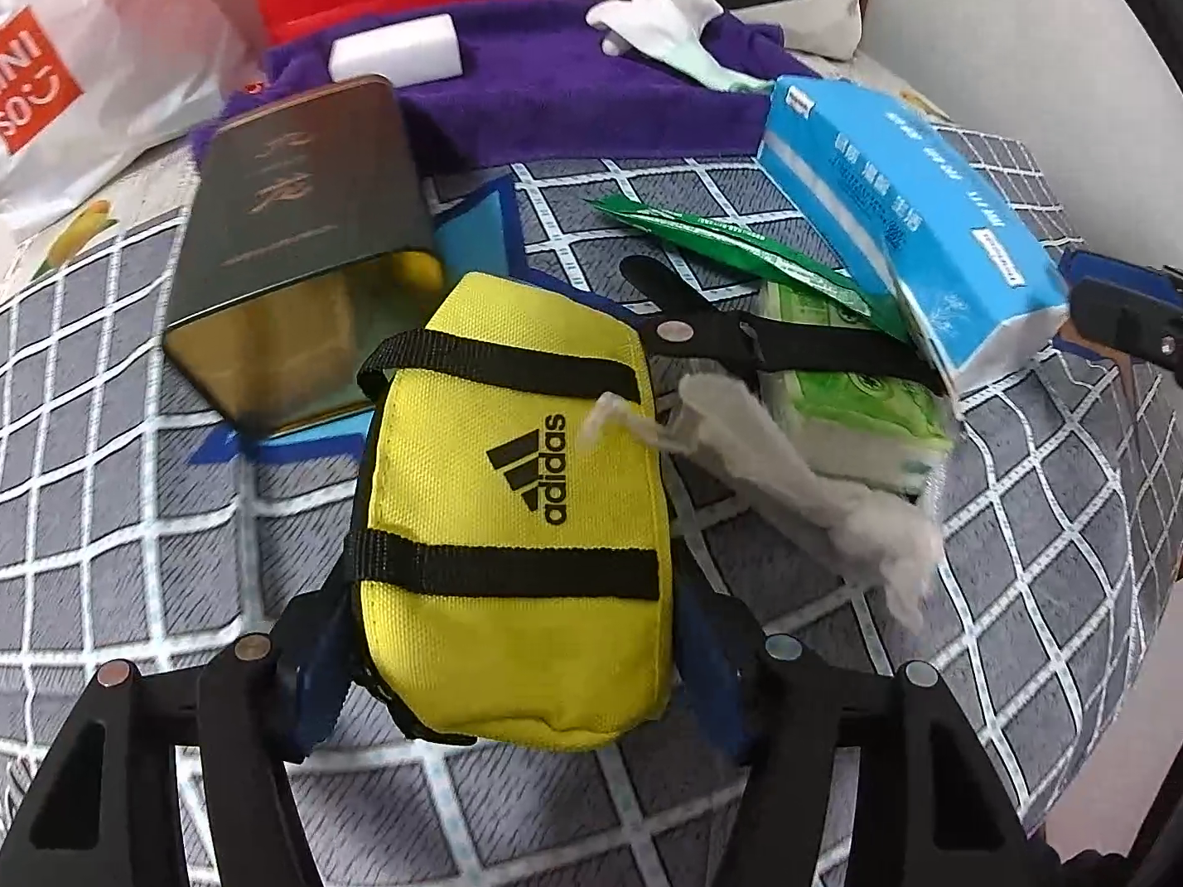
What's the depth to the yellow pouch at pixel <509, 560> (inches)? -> In camera coordinates, the yellow pouch at pixel <509, 560> has a depth of 3.7 inches.
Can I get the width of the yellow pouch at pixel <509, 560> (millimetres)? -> The span of the yellow pouch at pixel <509, 560> from edge to edge is 64 millimetres.
